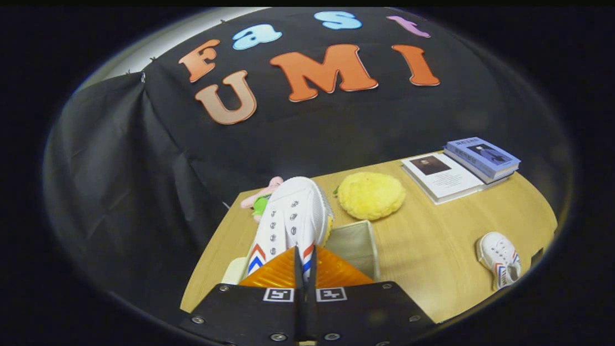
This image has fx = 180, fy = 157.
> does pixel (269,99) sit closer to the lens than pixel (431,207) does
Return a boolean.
False
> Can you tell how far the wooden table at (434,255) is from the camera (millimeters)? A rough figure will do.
Around 268 millimeters
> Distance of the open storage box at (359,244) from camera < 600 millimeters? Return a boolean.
True
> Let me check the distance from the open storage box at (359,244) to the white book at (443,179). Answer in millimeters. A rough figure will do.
Around 383 millimeters
